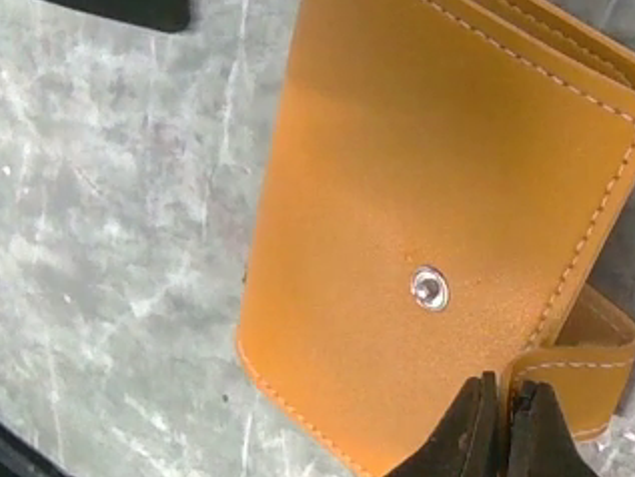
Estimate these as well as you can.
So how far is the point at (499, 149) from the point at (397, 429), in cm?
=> 6.5 cm.
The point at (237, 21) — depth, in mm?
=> 208 mm.
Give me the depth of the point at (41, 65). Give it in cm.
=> 27.6 cm.
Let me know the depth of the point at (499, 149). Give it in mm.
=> 141 mm.
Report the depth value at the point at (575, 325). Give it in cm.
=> 15.2 cm.
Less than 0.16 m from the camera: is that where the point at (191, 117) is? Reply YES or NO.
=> NO.
